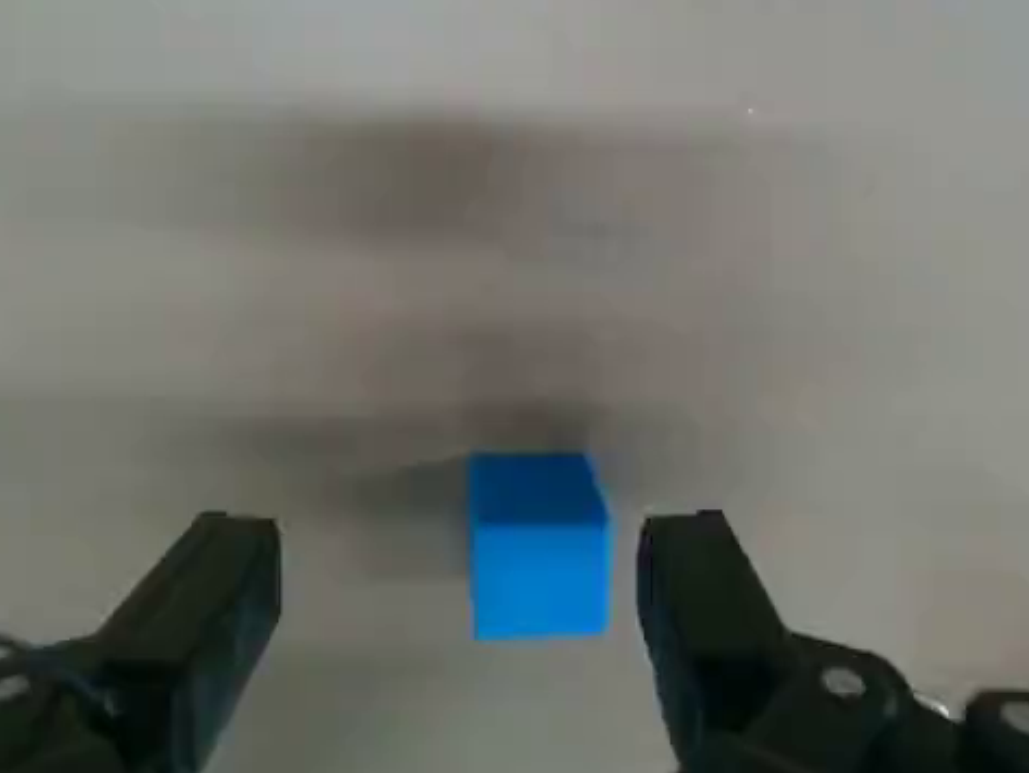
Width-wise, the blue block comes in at 3.6 cm.
